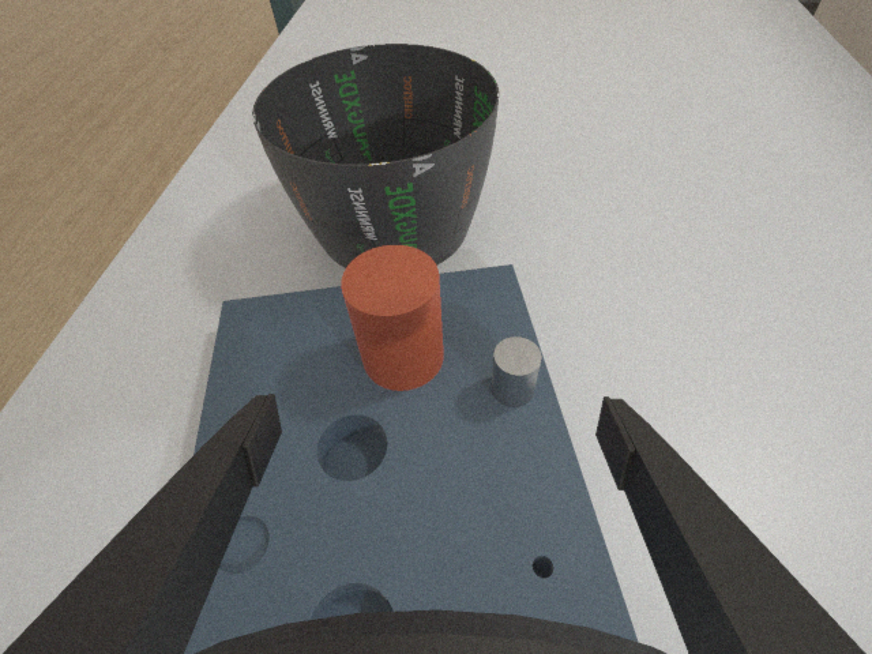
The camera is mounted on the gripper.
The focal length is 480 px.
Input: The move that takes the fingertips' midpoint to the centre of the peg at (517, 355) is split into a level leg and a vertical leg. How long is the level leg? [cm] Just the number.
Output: 6.9
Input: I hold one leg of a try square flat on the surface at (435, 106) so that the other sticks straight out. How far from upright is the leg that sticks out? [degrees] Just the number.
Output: 81
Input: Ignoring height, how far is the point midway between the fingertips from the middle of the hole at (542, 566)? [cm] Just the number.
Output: 3.8
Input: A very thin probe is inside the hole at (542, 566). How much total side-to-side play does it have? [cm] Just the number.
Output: 0.8
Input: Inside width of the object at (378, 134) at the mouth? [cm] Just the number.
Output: 13.5
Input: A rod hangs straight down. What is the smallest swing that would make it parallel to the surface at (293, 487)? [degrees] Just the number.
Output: 90
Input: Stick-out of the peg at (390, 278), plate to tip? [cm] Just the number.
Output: 5.6
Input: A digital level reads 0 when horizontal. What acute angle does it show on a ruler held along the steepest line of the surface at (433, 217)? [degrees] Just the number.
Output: 80
